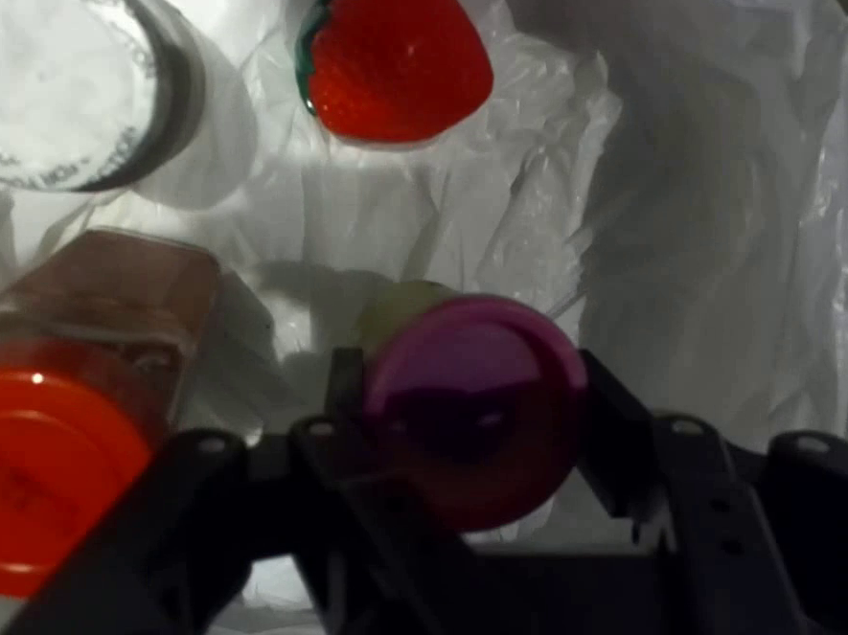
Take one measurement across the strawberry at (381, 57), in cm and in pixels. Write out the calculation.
True span ≈ 4.5 cm
Edge pixels: (303, 104), (463, 8)
Span in the image = √((463 - 303)² + (104 - 8)²) = 187 px
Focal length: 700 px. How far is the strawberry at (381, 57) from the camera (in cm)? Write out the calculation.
Depth = focal length × true span / span in the image = 700 × 4.5 / 187 = 16.8 cm
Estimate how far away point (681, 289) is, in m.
0.22
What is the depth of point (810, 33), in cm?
16.1
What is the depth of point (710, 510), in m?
0.10
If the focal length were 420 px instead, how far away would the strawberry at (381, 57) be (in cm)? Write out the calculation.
Depth = focal length × true span / span in the image = 420 × 4.5 / 187 = 10.1 cm
